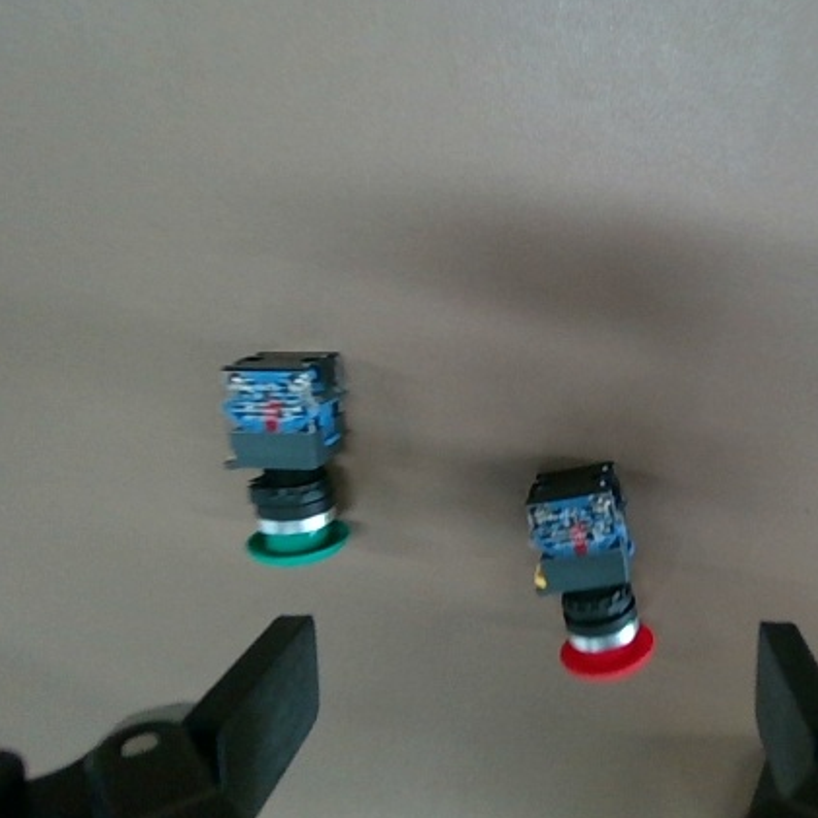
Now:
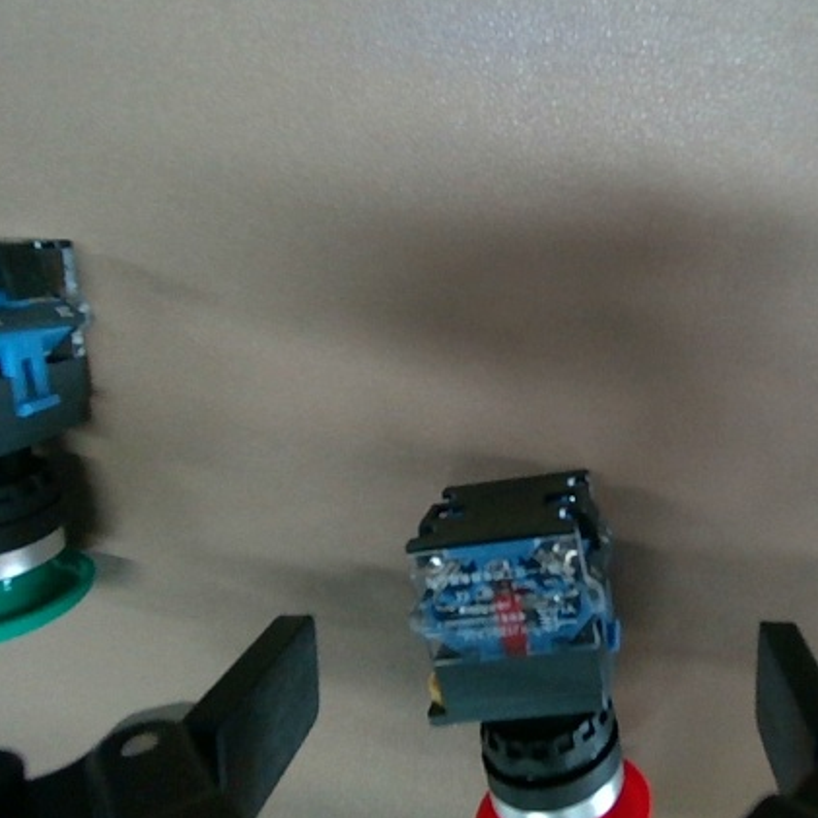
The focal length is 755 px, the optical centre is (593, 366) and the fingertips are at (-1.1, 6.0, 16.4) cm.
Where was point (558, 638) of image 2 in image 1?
[602, 545]
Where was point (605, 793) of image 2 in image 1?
[628, 629]
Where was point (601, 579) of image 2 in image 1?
[622, 516]
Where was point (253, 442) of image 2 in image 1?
[430, 455]
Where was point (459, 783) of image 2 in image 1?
[553, 629]
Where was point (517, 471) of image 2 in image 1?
[576, 463]
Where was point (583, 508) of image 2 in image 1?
[612, 481]
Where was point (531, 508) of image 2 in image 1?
[585, 482]
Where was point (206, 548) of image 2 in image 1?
[405, 513]
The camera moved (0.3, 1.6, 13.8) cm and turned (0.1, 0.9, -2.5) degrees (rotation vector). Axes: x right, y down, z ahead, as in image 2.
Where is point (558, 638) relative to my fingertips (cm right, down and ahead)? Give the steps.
In image 1: (602, 545)
Lens distortion: small
Corrected for the turn = (602, 545) rotated by (-0.1, -0.9, 2.5) degrees = (582, 546)
Shift in y = 546 - 638 = -92 px
Pixels from centre = 546 - 366 = 180 px
Depth = (focal length · move down - pixels from centre · move ahead) / shift = (755 · 1.6 - 180 · 13.8) / (-92) = (1208 - 2484) / (-92) = -1276 / (-92) = 13.9 cm
Right of the camera = (x - centre x) · depth / focal length = (558 - 593) · 13.9 / 755 = -0.6 cm
Down from the camera = (y - centre y) · depth / focal length = (638 - 366) · 13.9 / 755 = 5.0 cm
From the fingertips = (right, down, depth) - fingertips = (-0.6, 5.0, 13.9) - (-1.1, 6.0, 16.4) = (0.5, -1.0, -2.5) cm
Between the fingers? maybe
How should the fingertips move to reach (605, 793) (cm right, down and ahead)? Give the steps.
In image 1: (628, 629)
Lens distortion: small
Corrected for the turn = (628, 629) rotated by (-0.1, -0.9, 2.5) degrees = (605, 631)
Shift in y = 631 - 793 = -162 px
Pixels from centre = 631 - 366 = 265 px
Depth = (focal length · move down - pixels from centre · move ahead) / shift = (755 · 1.6 - 265 · 13.8) / (-162) = (1208 - 3657) / (-162) = -2449 / (-162) = 15.1 cm
Right of the camera = (x - centre x) · depth / focal length = (605 - 593) · 15.1 / 755 = 0.2 cm
Down from the camera = (y - centre y) · depth / focal length = (793 - 366) · 15.1 / 755 = 8.5 cm
From the fingertips = (right, down, depth) - fingertips = (0.2, 8.5, 15.1) - (-1.1, 6.0, 16.4) = (1.3, 2.5, -1.3) cm
Between the fingers? no
